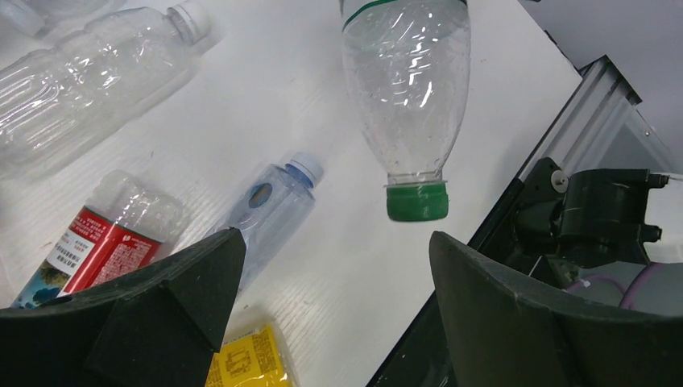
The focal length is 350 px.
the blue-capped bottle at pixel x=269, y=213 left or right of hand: left
